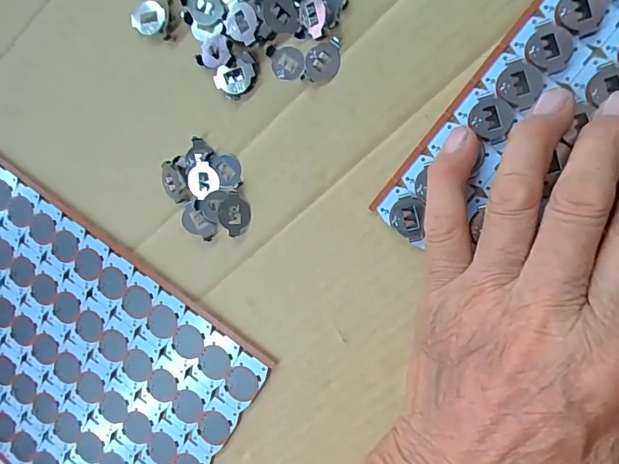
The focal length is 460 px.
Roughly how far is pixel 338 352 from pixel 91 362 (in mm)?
141

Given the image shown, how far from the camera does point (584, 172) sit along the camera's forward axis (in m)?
0.161

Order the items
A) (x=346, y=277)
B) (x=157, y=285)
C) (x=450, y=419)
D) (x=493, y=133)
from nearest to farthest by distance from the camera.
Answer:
(x=450, y=419), (x=493, y=133), (x=346, y=277), (x=157, y=285)

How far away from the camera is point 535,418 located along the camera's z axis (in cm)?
15.6

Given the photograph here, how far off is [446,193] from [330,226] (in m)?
0.060

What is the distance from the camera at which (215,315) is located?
0.781ft

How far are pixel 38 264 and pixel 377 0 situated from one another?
0.232m

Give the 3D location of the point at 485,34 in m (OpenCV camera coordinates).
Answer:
(0.077, -0.087, 0.201)

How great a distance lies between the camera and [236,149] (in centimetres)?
23.4

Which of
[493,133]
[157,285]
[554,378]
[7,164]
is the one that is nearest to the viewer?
[554,378]

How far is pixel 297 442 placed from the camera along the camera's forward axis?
0.231 metres

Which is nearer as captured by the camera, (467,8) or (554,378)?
(554,378)

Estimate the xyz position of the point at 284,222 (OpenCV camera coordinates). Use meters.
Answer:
(-0.013, -0.005, 0.230)

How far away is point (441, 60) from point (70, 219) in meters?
0.213

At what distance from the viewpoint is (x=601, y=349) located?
0.479 feet

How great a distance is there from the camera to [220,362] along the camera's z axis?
0.774 ft

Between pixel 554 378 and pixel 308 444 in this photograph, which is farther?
pixel 308 444

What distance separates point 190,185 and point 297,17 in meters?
0.098

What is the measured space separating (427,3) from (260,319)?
16.9cm

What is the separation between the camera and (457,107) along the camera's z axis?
203mm

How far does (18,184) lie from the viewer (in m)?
0.267

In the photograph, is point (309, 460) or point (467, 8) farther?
point (309, 460)

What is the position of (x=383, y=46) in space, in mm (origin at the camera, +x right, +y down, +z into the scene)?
(34, -86, 213)
